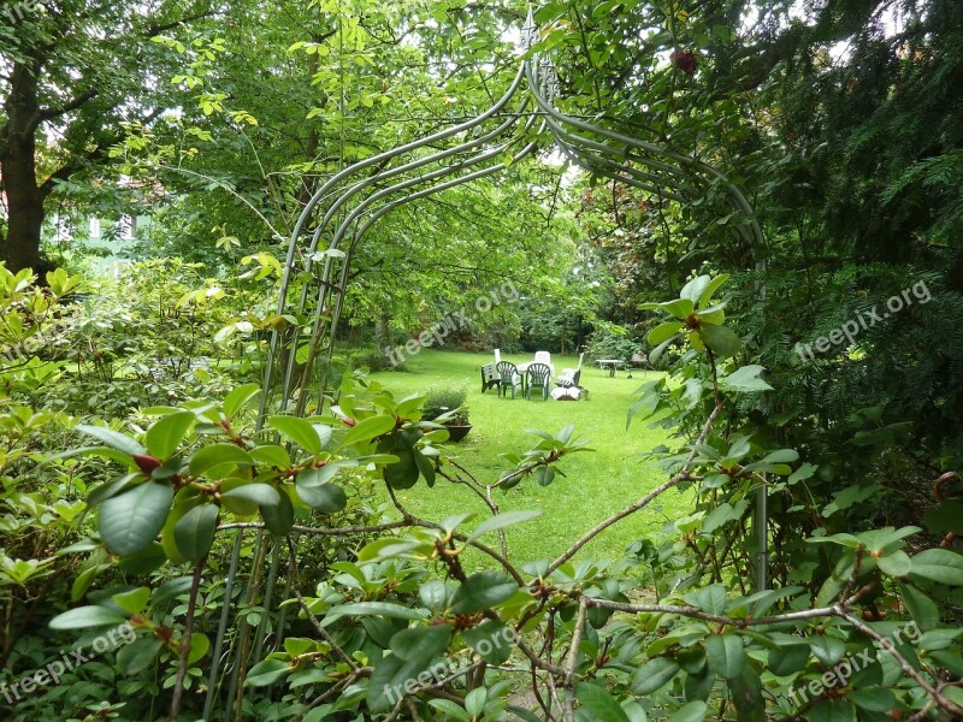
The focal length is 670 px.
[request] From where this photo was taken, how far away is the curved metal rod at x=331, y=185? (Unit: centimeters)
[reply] 227.5cm
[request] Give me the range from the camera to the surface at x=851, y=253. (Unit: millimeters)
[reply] 2072mm
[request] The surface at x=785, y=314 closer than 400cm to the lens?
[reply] Yes
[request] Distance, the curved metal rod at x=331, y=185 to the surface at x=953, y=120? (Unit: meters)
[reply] 1.773m
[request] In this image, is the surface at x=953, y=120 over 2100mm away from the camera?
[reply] No
